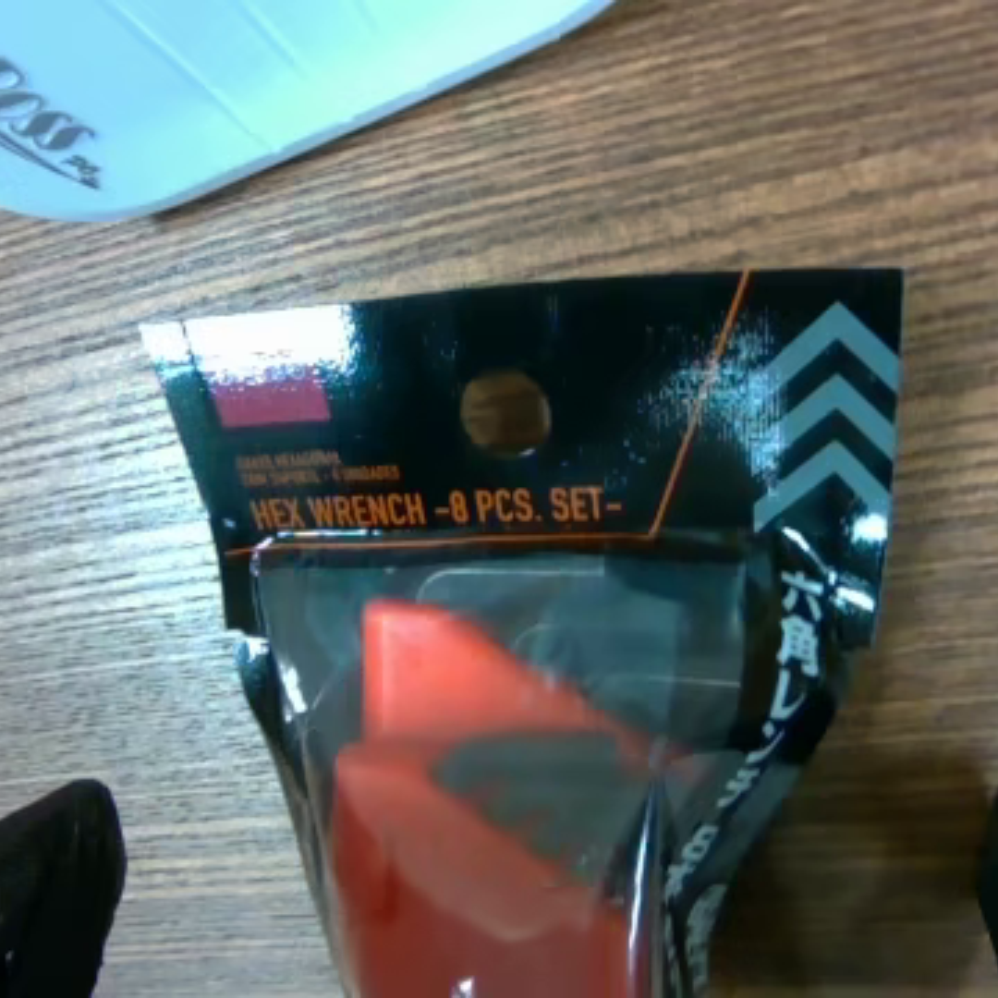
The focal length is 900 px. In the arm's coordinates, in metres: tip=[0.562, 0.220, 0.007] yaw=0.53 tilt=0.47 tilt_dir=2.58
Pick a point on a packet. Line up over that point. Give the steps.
Packet: pixel (544, 480)
Spot straight below the gripper: (549, 826)
Error right in the picture ≈ -0.002 m
Error up in the picture ≈ 0.037 m
Picture right, in the arm's axes = (cos(yaw), sin(yaw)) = (cos(0.53), sin(0.53)) = (0.863, 0.506)
Picture up, in the arm's axes = (-sin(yaw), cos(yaw)) = (-0.506, 0.863)
Move = error right * picture right + error up * picture up = -0.002 * (0.863, 0.506) + 0.037 * (-0.506, 0.863) = (-0.020, 0.031) m
Target = tip + move = (0.562, 0.220) + (-0.020, 0.031) = (0.542, 0.251) m
Distance to move = sqrt((-0.020)^2 + 0.031^2) = 0.037 m
Lined up to begin with (within 0.02 m)? 0.037 >= 0.02, so no
